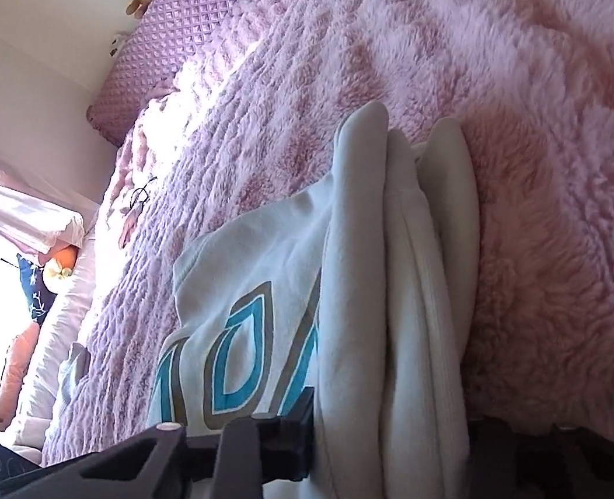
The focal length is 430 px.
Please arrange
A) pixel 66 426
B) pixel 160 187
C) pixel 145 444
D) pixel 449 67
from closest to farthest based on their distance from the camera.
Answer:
pixel 145 444 < pixel 449 67 < pixel 66 426 < pixel 160 187

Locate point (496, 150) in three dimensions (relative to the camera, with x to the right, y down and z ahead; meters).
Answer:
(0.067, -0.037, 0.143)

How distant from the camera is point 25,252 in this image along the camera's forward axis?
159.9 cm

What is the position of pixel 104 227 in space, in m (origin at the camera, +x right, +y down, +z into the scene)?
(-0.775, -0.098, 1.534)

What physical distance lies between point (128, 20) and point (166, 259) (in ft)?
6.40

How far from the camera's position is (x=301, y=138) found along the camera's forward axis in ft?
1.15

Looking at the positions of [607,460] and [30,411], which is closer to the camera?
[607,460]

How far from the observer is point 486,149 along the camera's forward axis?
14.7cm

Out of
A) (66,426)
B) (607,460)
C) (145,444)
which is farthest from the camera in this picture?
(66,426)

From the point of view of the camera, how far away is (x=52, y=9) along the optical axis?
1.81 m

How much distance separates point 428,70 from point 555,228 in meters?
0.16

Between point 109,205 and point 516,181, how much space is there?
1690mm

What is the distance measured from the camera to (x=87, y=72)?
2096 millimetres

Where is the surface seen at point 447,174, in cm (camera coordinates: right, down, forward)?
(4.7, -2.6, 13.9)

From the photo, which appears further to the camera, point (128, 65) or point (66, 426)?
point (128, 65)

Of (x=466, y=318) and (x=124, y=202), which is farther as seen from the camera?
(x=124, y=202)

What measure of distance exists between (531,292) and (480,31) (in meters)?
0.16

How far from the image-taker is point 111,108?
2.04 meters

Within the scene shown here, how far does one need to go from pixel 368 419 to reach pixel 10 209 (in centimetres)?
193.3

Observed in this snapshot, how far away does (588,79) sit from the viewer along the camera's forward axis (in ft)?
0.37

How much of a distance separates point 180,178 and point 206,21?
1.15 m

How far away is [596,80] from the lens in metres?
0.11

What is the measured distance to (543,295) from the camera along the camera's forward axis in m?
0.10
